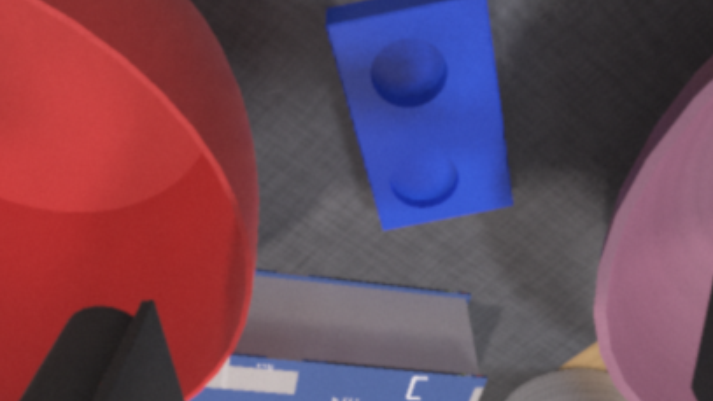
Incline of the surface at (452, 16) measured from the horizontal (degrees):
0
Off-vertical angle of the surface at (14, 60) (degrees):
90
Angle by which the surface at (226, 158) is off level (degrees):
90
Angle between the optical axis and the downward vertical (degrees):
37
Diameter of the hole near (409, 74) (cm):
2
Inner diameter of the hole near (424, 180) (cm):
2
